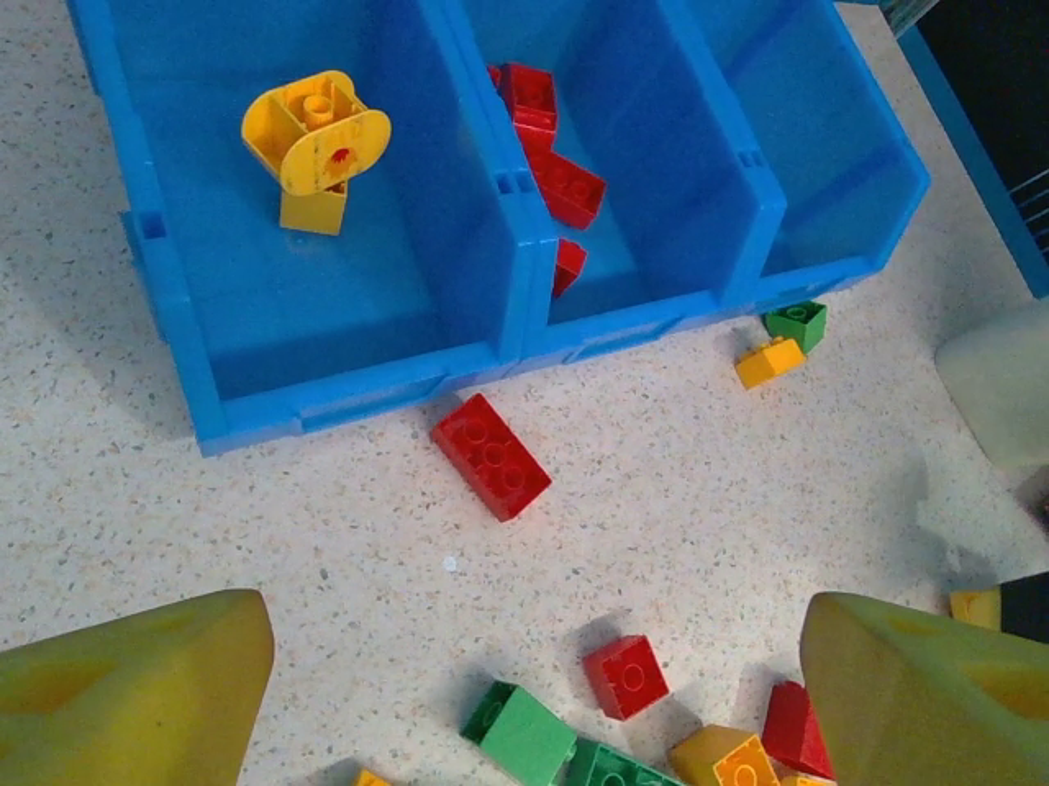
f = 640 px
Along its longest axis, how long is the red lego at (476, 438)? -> 62 mm
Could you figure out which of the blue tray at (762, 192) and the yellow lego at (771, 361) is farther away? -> The yellow lego
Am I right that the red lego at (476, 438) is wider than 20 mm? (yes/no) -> Yes
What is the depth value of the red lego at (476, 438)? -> 343 mm
